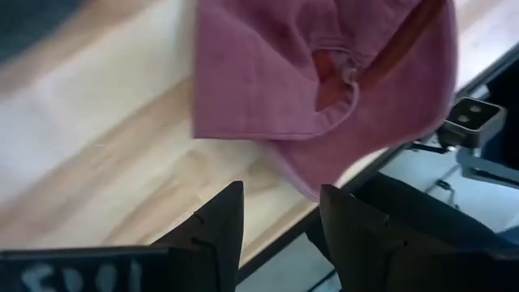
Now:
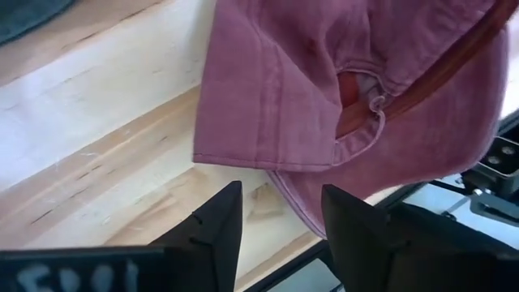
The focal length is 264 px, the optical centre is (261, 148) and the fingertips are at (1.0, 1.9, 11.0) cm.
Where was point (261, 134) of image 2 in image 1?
[249, 110]
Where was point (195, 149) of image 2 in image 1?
[192, 128]
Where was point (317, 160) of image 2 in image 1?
[301, 129]
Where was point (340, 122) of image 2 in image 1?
[318, 96]
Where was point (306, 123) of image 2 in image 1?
[288, 98]
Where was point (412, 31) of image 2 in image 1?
[373, 7]
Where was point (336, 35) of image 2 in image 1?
[306, 17]
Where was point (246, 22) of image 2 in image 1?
[225, 13]
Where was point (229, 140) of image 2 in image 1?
[221, 118]
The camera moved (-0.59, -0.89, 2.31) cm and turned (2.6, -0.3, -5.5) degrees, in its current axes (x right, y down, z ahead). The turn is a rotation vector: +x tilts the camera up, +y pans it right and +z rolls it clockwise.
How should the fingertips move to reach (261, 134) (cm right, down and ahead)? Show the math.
In image 1: (249, 110)
Lens distortion: small
Corrected for the turn = (249, 110) rotated by (-2.6, 0.3, 5.5) degrees = (254, 121)
Disparity in y = 121 - 134 = -13 px
Pixels from centre = 121 - 148 = -27 px
Depth = (focal length * move down - pixels from centre * move ahead) / disparity = (264 * (-0.89) - (-27) * 2.31) / (-13) = (-234.96 - (-62.37)) / (-13) = -172.59 / (-13) = 13.3 cm
Right of the camera = (x - centre x) * depth / focal length = (261 - 261) * 13.3 / 264 = 0.0 cm
Down from the camera = (y - centre y) * depth / focal length = (134 - 148) * 13.3 / 264 = -0.7 cm
From the fingertips = (right, down, depth) - fingertips = (0.0, -0.7, 13.3) - (1.0, 1.9, 11.0) = (-1.0, -2.6, 2.3) cm
Between the fingers? no
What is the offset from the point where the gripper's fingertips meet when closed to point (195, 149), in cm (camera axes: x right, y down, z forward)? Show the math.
In image 1: (192, 128)
Lens distortion: small
Corrected for the turn = (192, 128) rotated by (-2.6, 0.3, 5.5) degrees = (195, 134)
Disparity in y = 134 - 149 = -15 px
Pixels from centre = 134 - 148 = -14 px
Depth = (focal length * move down - pixels from centre * move ahead) / disparity = (264 * (-0.89) - (-14) * 2.31) / (-15) = (-234.96 - (-32.34)) / (-15) = -202.62 / (-15) = 13.5 cm
Right of the camera = (x - centre x) * depth / focal length = (195 - 261) * 13.5 / 264 = -3.4 cm
Down from the camera = (y - centre y) * depth / focal length = (149 - 148) * 13.5 / 264 = 0.1 cm
From the fingertips = (right, down, depth) - fingertips = (-3.4, 0.1, 13.5) - (1.0, 1.9, 11.0) = (-4.4, -1.8, 2.5) cm
Between the fingers? no
